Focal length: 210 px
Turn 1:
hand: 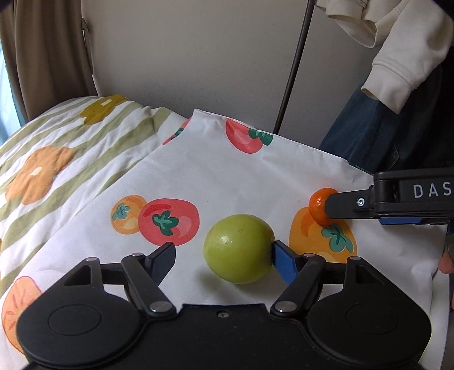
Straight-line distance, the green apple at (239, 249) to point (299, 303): 2.8 inches.
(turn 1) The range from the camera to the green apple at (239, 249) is 5.2 inches.
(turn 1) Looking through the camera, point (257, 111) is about 28.8 inches away.
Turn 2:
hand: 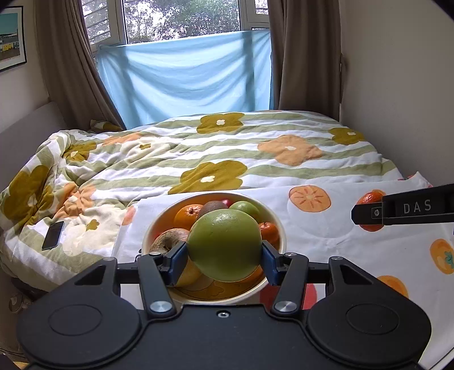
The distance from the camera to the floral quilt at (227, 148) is 36.7 inches.
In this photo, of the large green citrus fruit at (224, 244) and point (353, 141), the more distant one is point (353, 141).
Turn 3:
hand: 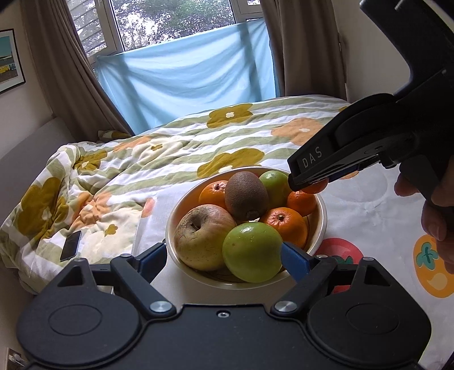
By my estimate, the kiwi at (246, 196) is 8.9 inches from the camera.
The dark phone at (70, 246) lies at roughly 23.7 inches from the camera.
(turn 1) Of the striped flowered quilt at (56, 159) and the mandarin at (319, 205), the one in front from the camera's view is the mandarin.
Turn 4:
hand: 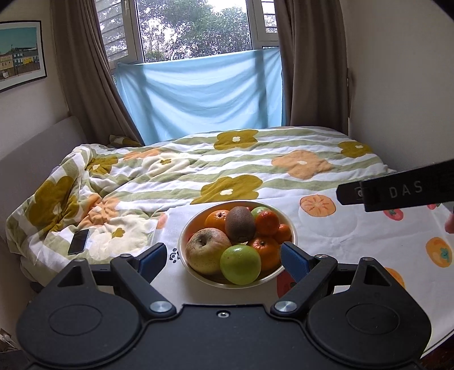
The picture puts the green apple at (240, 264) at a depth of 10.2 inches.
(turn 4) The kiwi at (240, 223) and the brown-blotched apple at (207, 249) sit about 2.6 inches from each other.
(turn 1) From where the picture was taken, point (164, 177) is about 9.5 inches away.
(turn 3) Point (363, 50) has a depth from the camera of 33.1 inches.
